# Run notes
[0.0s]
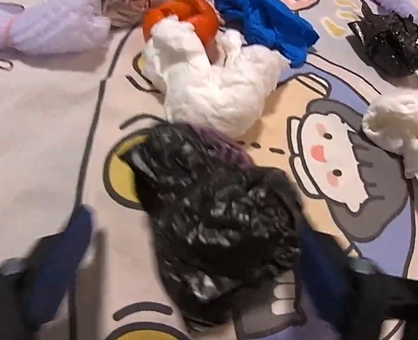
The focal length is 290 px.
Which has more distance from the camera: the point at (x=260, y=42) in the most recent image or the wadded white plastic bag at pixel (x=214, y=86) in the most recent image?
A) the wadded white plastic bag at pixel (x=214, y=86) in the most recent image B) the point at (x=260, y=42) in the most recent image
B
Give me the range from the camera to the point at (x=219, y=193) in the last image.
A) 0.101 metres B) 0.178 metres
A
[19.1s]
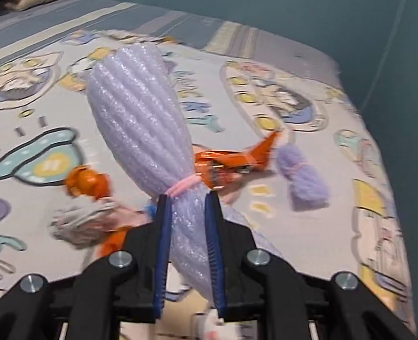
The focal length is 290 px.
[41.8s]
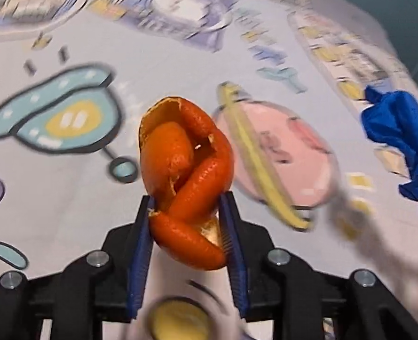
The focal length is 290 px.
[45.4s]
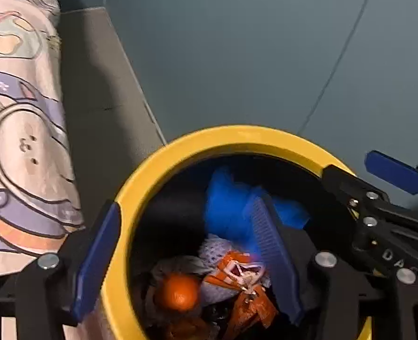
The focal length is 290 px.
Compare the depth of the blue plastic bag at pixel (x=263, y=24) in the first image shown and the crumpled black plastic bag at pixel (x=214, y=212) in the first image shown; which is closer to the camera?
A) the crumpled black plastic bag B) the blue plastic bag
A
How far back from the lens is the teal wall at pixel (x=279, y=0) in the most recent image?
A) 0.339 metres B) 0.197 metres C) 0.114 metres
A
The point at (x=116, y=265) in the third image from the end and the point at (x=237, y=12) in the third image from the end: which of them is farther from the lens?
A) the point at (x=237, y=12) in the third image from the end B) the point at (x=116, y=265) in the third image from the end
A
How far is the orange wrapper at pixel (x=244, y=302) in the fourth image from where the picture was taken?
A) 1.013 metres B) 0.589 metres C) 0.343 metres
C
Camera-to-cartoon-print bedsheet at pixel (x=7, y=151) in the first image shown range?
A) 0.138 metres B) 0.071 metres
A
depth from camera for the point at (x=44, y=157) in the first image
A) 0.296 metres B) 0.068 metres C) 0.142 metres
C
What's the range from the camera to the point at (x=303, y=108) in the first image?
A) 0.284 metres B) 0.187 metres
B
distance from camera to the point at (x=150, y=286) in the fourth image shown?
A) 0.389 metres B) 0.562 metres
A
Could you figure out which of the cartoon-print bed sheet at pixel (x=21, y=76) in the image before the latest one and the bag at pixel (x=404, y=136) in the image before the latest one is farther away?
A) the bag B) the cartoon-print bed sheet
B
